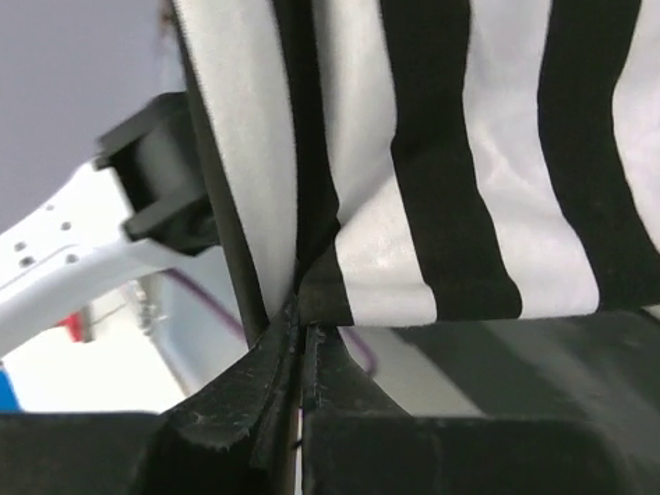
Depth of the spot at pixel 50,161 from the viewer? In camera coordinates, the spot at pixel 50,161 has a depth of 584 millimetres.
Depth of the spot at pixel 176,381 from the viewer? In camera coordinates, the spot at pixel 176,381 has a depth of 861 millimetres.
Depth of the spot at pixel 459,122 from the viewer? In camera coordinates, the spot at pixel 459,122 has a depth of 167 millimetres.
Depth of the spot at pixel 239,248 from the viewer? In camera coordinates, the spot at pixel 239,248 has a depth of 133 millimetres.
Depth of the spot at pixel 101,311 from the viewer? In camera coordinates, the spot at pixel 101,311 has a depth of 1166 millimetres.
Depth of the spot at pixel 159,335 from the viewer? In camera coordinates, the spot at pixel 159,335 has a depth of 866 millimetres.
